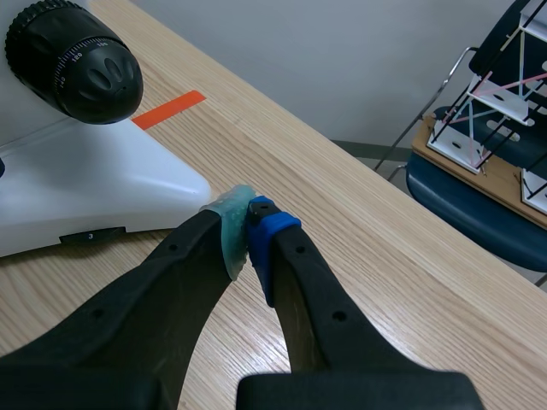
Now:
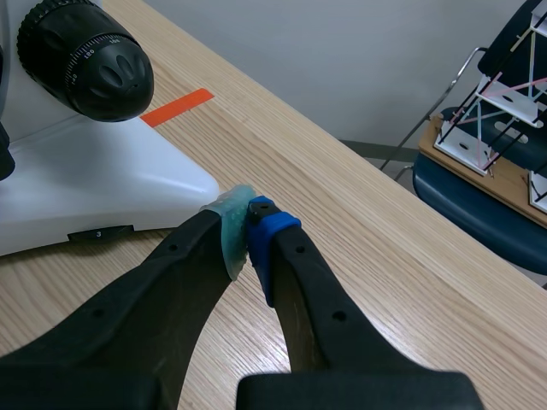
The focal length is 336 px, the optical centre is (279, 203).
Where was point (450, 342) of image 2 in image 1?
[442, 338]
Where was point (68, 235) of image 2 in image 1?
[60, 237]
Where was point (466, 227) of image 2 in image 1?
[459, 225]
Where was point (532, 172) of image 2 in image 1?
[524, 170]
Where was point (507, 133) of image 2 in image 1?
[499, 132]
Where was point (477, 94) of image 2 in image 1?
[468, 93]
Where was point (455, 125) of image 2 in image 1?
[447, 124]
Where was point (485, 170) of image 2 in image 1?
[478, 168]
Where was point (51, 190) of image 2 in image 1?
[42, 193]
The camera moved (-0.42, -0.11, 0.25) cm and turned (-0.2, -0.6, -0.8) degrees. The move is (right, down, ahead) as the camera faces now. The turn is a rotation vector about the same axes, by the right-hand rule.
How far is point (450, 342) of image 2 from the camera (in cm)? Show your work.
Match in image 1: (442, 338)
Lens distortion: small
Without the rotation = (442, 338) rotated by (0.2, 0.6, 0.8) degrees = (444, 340)
Parallax in x = 444 − 450 = -6 px, too small to triangulate
Depth ≈ 27.4 cm
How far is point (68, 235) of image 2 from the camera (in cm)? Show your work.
Match in image 1: (60, 237)
Lens distortion: small
Without the rotation = (60, 237) rotated by (0.2, 0.6, 0.8) degrees = (65, 233)
Parallax in x = 65 − 68 = -3 px, too small to triangulate
Depth ≈ 23.2 cm
